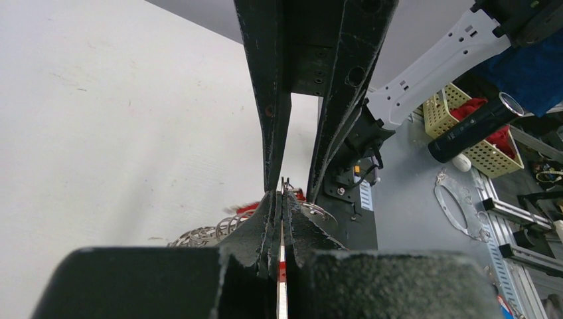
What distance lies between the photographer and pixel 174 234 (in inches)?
15.29

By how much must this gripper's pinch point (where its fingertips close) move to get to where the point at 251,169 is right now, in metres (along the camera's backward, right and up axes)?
(-0.353, -0.057, 0.005)

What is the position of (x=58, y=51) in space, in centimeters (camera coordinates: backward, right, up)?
(-46.2, -36.9, 17.9)

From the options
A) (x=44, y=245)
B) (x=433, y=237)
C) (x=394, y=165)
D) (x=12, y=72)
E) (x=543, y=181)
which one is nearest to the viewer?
(x=44, y=245)

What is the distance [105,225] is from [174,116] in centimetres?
20.8

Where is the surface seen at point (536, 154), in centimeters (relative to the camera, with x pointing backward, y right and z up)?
(-329.1, 289.9, 8.4)

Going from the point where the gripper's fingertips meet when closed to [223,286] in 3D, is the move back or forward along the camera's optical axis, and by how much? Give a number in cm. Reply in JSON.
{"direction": "back", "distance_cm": 11.6}

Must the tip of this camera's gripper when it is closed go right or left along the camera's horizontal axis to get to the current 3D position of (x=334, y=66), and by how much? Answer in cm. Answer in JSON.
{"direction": "right", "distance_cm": 2.6}

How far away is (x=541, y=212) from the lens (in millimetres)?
2812

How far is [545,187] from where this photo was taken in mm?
3135

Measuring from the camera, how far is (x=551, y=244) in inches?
31.45

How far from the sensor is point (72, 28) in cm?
49.8

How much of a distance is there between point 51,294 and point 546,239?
3.625ft

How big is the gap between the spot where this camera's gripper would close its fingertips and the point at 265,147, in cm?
3.5

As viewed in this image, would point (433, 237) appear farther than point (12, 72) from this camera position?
Yes

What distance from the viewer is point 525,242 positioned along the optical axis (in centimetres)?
75.0

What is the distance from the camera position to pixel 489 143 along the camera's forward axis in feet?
2.60

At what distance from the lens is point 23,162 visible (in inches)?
14.06

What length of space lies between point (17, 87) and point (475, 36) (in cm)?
64.2

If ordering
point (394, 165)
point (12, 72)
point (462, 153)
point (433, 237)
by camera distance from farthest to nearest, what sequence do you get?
point (462, 153) > point (394, 165) > point (433, 237) > point (12, 72)

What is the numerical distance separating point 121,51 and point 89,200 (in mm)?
294

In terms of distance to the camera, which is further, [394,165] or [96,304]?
[394,165]

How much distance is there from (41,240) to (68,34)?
36.1 cm

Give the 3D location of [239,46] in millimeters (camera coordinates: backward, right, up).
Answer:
(-672, -108, 268)

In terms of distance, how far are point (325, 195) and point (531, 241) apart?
0.64m

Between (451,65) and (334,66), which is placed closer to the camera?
(334,66)

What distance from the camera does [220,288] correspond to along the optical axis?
3.2 cm
